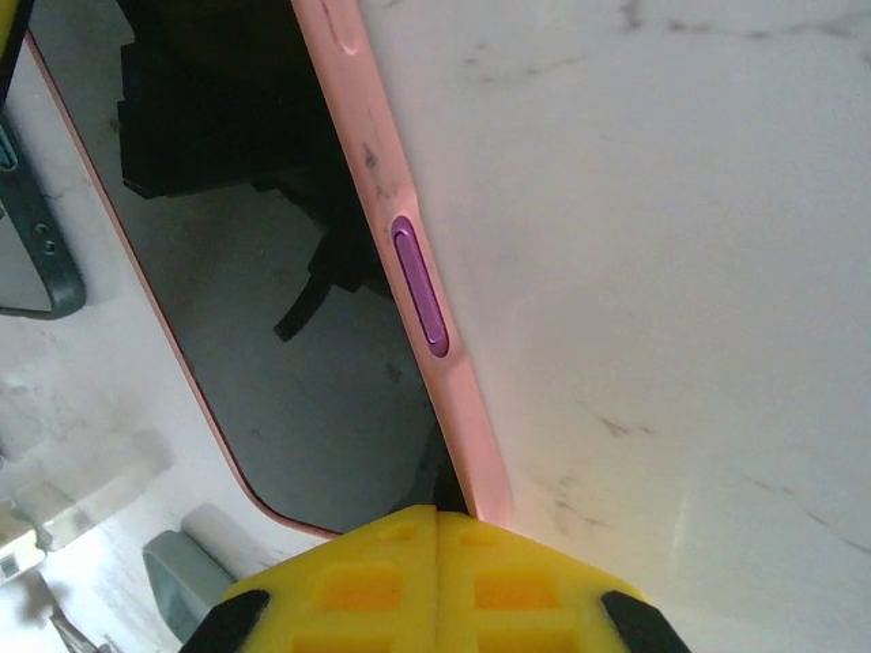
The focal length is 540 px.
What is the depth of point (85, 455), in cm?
23.9
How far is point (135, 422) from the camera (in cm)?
18.5
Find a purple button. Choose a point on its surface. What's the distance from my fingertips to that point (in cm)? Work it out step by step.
Where the fingertips would meet: pixel (438, 537), depth ~ 9.3 cm
Purple button: pixel (422, 293), depth ~ 7.9 cm
Ahead = object depth - fingertip depth = 7.9 - 9.3 = -1.4 cm
Right of the fingertips ~ -0.2 cm
Down from the fingertips ~ -4.2 cm
Distance = sqrt(ahead**2 + right**2 + down**2) = sqrt((-1.4)**2 + (-0.2)**2 + (-4.2)**2) = 4.4 cm
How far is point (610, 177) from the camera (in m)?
0.06
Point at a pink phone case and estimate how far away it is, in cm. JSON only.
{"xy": [355, 136], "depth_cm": 7.3}
